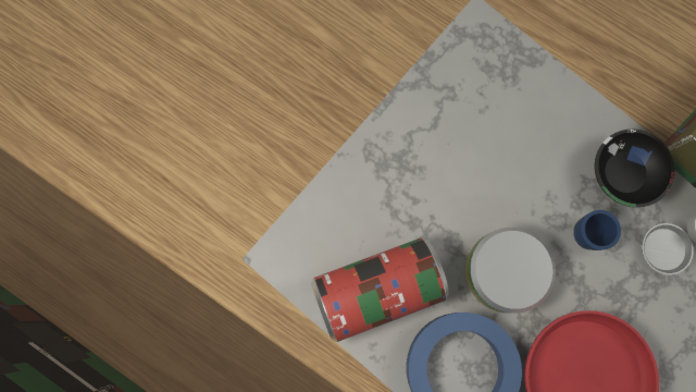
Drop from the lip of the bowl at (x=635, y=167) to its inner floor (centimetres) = 2.2
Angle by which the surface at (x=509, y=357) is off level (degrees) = 0
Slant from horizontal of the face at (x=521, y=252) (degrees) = 0
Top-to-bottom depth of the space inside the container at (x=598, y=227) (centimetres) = 2.8
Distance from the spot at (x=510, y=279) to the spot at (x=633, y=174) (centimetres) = 18.4
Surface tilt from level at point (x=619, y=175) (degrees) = 0
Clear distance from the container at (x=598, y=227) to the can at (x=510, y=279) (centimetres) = 3.7
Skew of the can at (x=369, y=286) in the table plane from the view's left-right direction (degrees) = 21
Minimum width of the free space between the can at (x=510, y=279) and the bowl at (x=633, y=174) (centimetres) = 8.4
